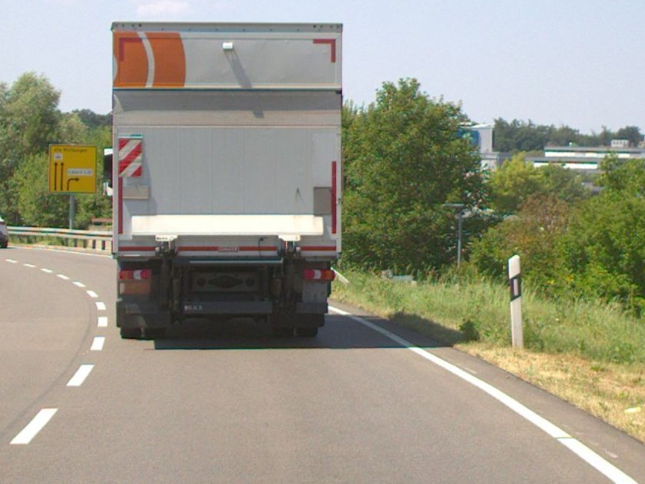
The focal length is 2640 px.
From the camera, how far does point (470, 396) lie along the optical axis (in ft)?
67.9

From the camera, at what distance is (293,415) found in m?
18.7

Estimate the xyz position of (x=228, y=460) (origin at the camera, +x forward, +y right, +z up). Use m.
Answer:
(15.53, -0.56, -1.28)

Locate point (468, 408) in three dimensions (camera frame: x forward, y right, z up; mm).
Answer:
(19479, 1082, -1217)

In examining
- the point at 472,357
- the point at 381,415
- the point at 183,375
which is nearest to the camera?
the point at 381,415

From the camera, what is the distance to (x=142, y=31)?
2805cm

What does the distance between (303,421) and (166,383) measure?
3.88 m

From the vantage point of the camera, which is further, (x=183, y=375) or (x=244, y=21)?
(x=244, y=21)

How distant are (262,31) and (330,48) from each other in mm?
753

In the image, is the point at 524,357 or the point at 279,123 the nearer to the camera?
the point at 524,357

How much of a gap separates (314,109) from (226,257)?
4.33 metres

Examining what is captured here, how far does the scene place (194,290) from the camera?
29.0m

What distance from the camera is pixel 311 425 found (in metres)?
18.0

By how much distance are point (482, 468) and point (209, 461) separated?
65.9 inches

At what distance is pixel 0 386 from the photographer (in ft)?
72.2

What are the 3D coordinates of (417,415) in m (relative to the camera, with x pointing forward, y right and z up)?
(18.69, 0.67, -1.22)

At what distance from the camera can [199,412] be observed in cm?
1921

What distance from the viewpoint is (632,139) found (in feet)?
243

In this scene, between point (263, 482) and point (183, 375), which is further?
point (183, 375)

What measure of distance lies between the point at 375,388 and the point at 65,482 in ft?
23.0

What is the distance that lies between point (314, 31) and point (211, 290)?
304 centimetres

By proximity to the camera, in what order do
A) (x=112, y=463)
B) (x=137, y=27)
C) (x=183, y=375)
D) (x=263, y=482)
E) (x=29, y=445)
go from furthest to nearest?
(x=137, y=27)
(x=183, y=375)
(x=29, y=445)
(x=112, y=463)
(x=263, y=482)

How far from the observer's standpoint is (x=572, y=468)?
15012 millimetres
